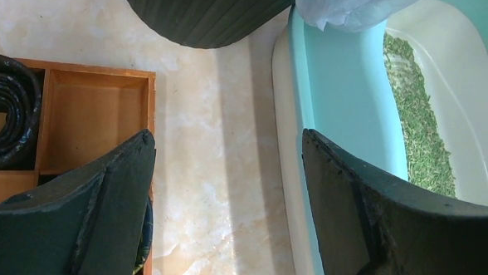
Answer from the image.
- the wooden tray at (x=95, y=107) offset left or right of the jaws: left: 13 cm
- the green litter distance from fingertips: 41 cm
- camera depth of the wooden tray: 31 cm
